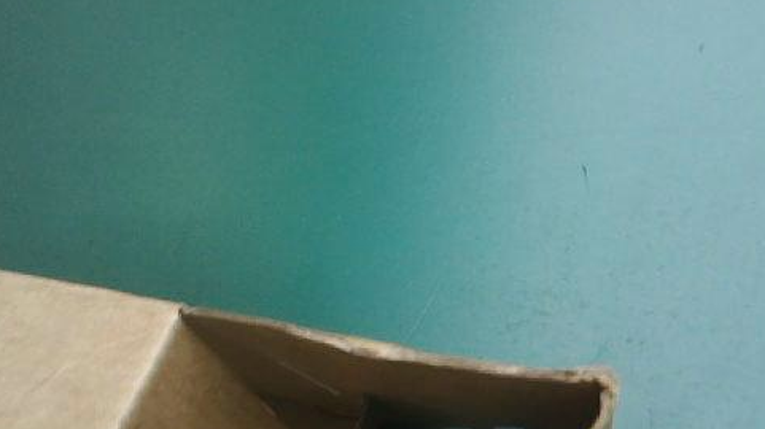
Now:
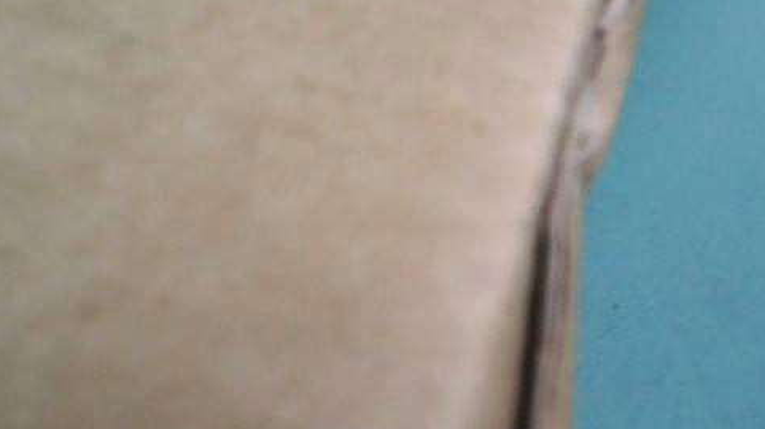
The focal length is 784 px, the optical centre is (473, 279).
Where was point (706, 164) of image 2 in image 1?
[441, 206]
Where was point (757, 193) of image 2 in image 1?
[479, 215]
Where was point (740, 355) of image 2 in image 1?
[487, 337]
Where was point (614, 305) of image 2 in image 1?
[400, 332]
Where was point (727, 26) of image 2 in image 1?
[435, 91]
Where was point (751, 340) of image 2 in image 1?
[493, 324]
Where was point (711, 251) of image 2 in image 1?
[456, 270]
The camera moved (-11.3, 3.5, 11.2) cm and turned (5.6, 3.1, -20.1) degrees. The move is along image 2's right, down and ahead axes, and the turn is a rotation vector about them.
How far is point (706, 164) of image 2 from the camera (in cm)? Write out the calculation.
Match in image 1: (441, 206)
Lens distortion: small
With the camera's turn undone = (441, 206) rotated by (-5.6, -3.1, 20.1) degrees = (413, 267)
Disparity in x = 413 - 706 = -293 px
Pixels from centre = 413 - 473 = -60 px
Depth = (focal length * move right - pixels from centre * move ahead) / disparity = (784 * (-11.3) - (-60) * 11.2) / (-293) = (-8859.2 - (-672)) / (-293) = -8187.2 / (-293) = 27.9 cm
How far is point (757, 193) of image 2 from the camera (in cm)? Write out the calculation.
Match in image 1: (479, 215)
Lens distortion: small
With the camera's turn undone = (479, 215) rotated by (-5.6, -3.1, 20.1) degrees = (446, 289)
Disparity in x = 446 - 757 = -311 px
Pixels from centre = 446 - 473 = -27 px
Depth = (focal length * move right - pixels from centre * move ahead) / disparity = (784 * (-11.3) - (-27) * 11.2) / (-311) = (-8859.2 - (-302.4)) / (-311) = -8556.8 / (-311) = 27.5 cm
